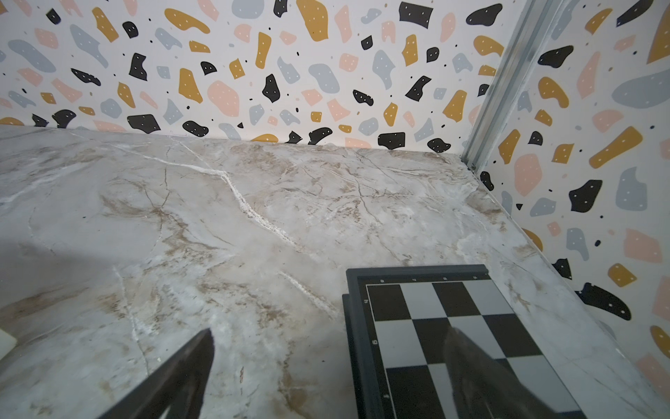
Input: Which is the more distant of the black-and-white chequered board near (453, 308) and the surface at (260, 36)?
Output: the surface at (260, 36)
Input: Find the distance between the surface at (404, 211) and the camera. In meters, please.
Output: approximately 0.317 meters
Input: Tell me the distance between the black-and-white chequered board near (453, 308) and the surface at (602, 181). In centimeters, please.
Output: approximately 27.2 centimeters
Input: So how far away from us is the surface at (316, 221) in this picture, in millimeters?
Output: approximately 291 millimeters
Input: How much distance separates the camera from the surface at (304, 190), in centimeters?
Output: approximately 33.6 centimeters
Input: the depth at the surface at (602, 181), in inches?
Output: approximately 10.9 inches
